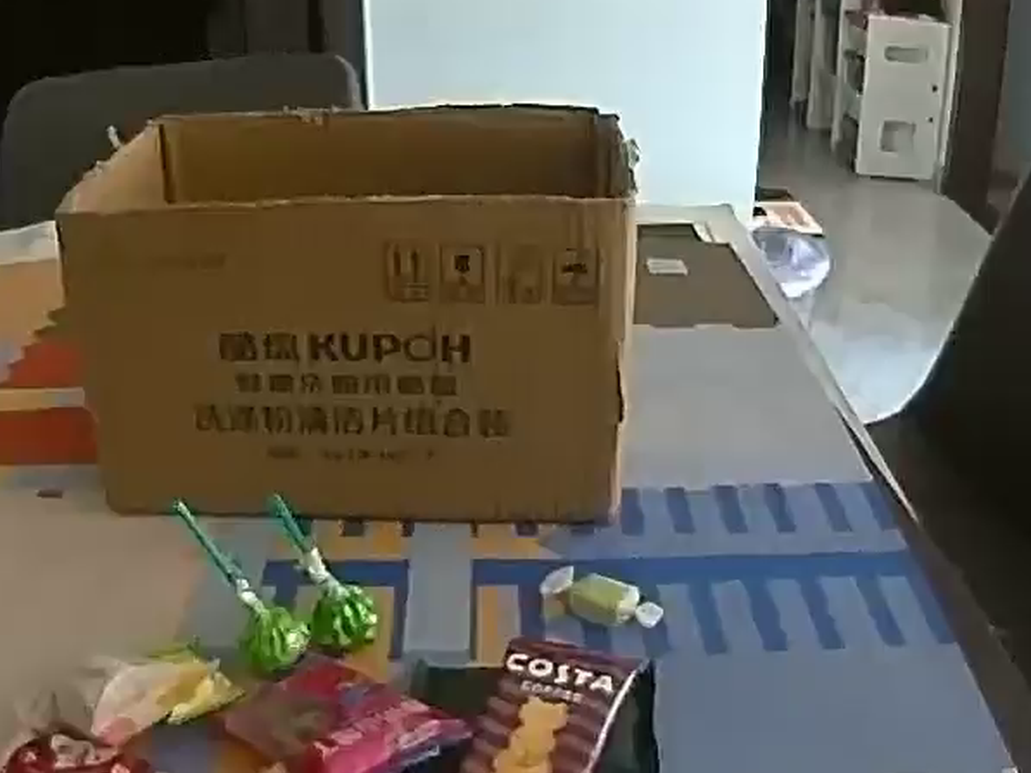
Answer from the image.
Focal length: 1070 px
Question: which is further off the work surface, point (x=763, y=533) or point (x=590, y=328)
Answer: point (x=590, y=328)

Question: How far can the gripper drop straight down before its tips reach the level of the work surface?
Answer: 16.4 cm

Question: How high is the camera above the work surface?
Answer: 26.5 cm

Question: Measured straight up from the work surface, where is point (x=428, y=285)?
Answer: 11.6 cm

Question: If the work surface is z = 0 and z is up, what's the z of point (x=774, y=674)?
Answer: 0.0 cm

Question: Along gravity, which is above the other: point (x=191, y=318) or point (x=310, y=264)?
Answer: point (x=310, y=264)

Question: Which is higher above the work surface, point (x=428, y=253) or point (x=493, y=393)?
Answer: point (x=428, y=253)

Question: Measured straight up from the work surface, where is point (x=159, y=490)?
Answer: 1.6 cm

